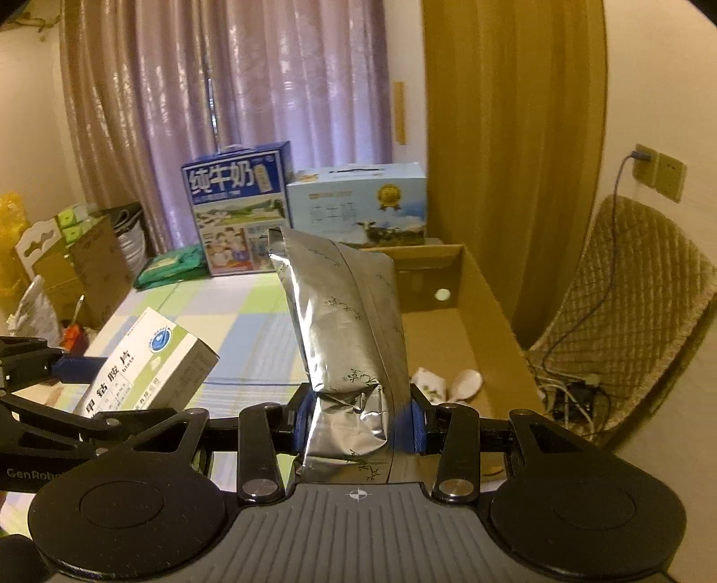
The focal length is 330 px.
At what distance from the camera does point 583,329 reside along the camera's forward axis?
74.9cm

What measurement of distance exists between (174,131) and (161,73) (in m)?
0.334

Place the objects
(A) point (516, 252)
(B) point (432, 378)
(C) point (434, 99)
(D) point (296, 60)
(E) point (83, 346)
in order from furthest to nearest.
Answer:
(D) point (296, 60) > (E) point (83, 346) > (A) point (516, 252) > (C) point (434, 99) > (B) point (432, 378)

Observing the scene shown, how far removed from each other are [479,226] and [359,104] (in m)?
0.902

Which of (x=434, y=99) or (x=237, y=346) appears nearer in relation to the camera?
(x=237, y=346)

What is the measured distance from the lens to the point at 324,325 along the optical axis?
0.110 meters

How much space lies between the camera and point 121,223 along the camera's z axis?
1.332 metres

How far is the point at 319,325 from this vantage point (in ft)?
0.359

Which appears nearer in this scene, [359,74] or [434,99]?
[434,99]

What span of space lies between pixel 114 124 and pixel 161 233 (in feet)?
2.363

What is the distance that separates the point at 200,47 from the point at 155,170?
68.5cm

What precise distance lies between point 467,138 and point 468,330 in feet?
1.513

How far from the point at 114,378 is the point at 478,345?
454mm

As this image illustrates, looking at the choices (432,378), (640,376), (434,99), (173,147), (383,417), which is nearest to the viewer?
(383,417)

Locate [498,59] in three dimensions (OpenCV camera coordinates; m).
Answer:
(0.321, -0.564, 0.550)

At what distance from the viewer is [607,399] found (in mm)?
619

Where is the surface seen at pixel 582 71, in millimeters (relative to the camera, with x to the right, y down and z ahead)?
(564, -596, 531)

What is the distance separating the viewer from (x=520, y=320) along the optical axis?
3.275ft

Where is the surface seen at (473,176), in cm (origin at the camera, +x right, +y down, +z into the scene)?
(28.1, -32.3, 73.1)

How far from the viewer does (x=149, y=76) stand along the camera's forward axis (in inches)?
44.19

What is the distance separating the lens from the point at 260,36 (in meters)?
1.107

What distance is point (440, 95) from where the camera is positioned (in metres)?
0.619

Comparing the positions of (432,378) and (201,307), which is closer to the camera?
(432,378)
